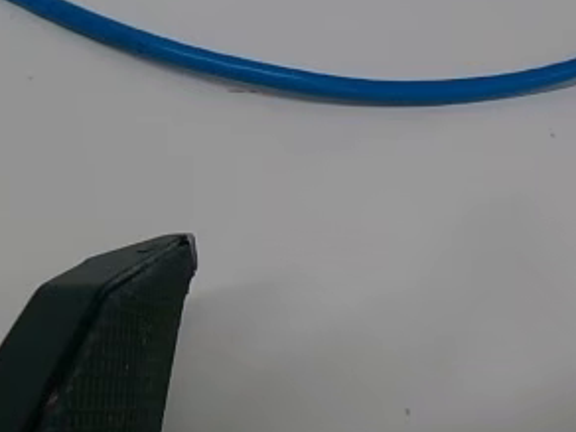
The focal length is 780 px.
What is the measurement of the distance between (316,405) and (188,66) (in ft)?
0.260

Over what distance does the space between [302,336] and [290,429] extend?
0.016 m

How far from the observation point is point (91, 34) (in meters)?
0.166

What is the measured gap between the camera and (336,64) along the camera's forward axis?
0.573 ft

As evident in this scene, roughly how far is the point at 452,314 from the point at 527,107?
0.068 meters

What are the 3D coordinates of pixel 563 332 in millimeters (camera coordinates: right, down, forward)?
(47, 20, 130)

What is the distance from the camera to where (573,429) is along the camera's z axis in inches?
4.66

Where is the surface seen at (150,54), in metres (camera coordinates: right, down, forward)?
(-0.028, -0.033, 0.164)

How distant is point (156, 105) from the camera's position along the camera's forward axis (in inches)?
6.17

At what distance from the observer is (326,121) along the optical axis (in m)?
0.161

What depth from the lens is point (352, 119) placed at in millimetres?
163

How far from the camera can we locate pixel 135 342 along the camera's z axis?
0.272ft

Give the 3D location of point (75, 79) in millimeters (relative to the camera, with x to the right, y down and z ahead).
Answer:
(-41, -27, 159)

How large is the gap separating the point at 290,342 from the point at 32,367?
0.059 m

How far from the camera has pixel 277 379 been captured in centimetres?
11.7

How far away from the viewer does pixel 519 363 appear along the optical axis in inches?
4.95
